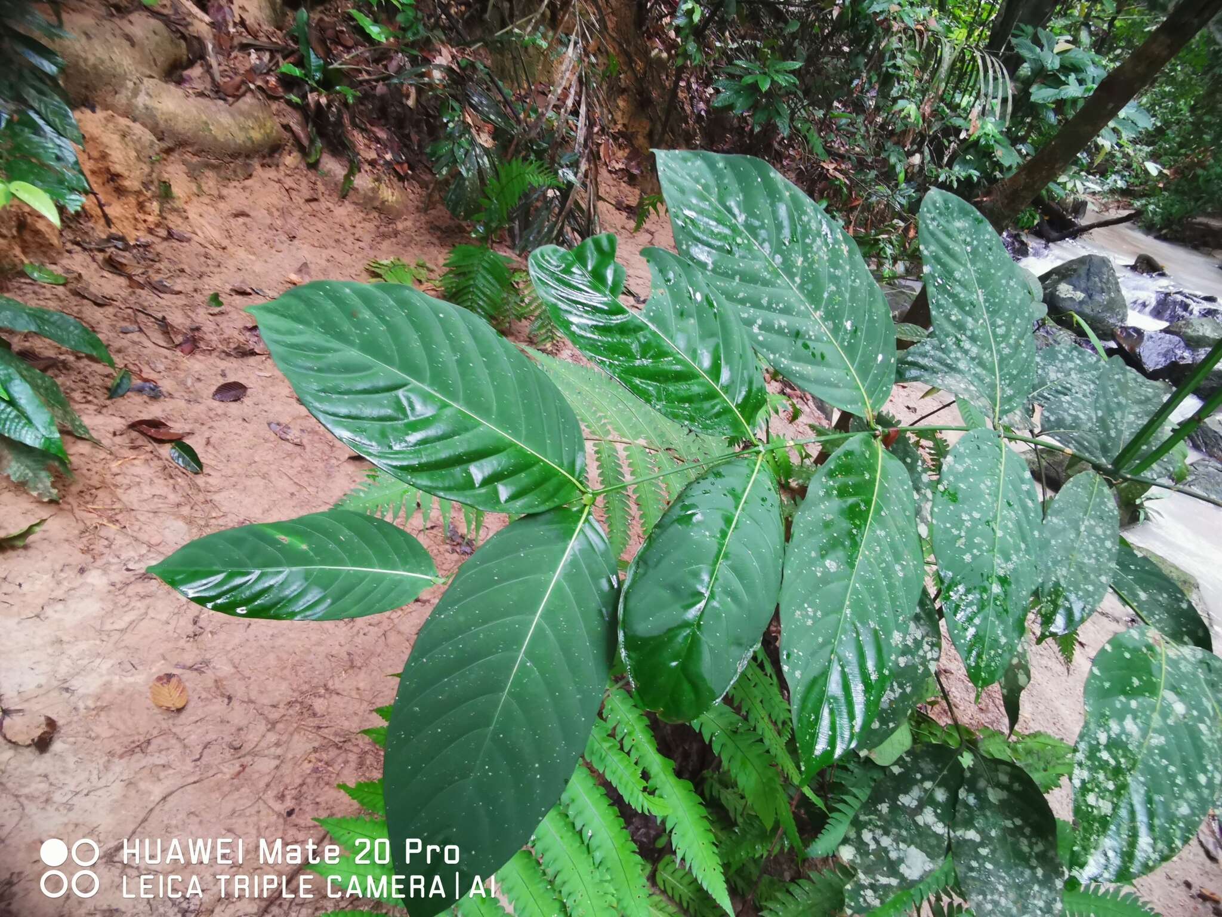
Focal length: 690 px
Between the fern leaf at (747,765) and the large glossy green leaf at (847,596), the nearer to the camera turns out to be the large glossy green leaf.
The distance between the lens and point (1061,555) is 43.3 cm.
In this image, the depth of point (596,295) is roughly 39.0 cm.
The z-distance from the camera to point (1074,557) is 43.6 cm.
